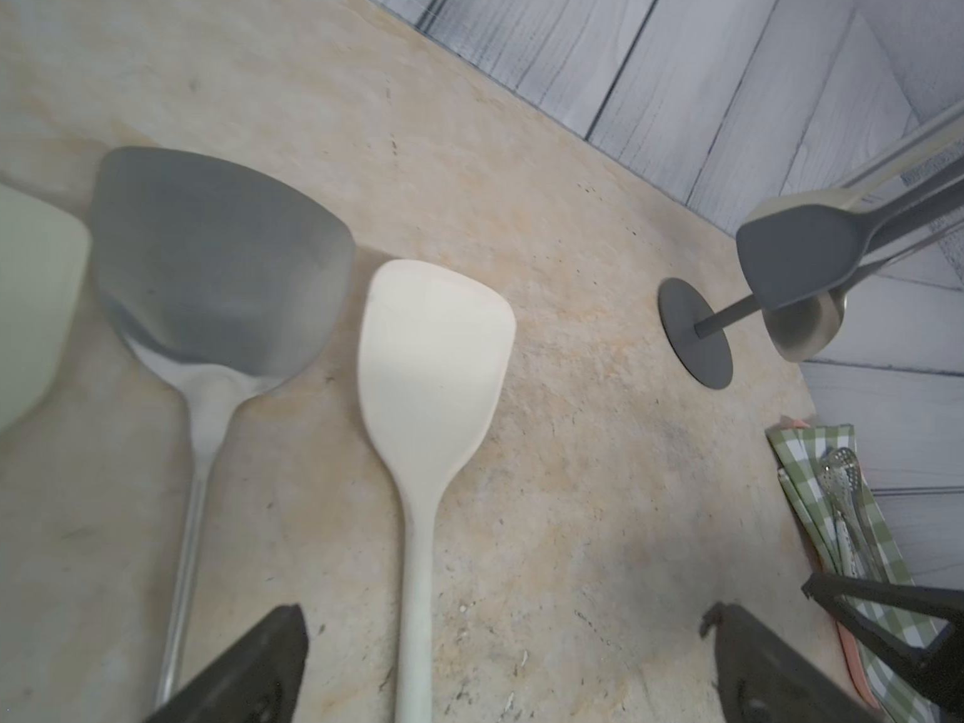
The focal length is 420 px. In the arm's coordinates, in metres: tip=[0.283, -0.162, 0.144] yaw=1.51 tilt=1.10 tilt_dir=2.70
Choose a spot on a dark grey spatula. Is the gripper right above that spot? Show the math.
Dark grey spatula: at (789, 255)
Going straight down, the gripper lands at: (328, 622)
Gap right in the picture ≈ 0.315 m
Gap up in the picture ≈ 0.269 m
Picture right, in the arm's axes = (cos(yaw), sin(yaw)) = (cos(1.51), sin(1.51)) = (0.061, 0.998)
Picture up, in the arm's axes = (-sin(yaw), cos(yaw)) = (-0.998, 0.061)
Move = gap right × picture right + gap up × picture up = 0.315 × (0.061, 0.998) + 0.269 × (-0.998, 0.061) = (-0.249, 0.331) m
Goal = tip + move = (0.283, -0.162) + (-0.249, 0.331) = (0.034, 0.169) m
Length of the move = √((-0.249)² + 0.331²) = 0.414 m
Lined up (within 0.02 m)? 0.414 ≥ 0.02, so no
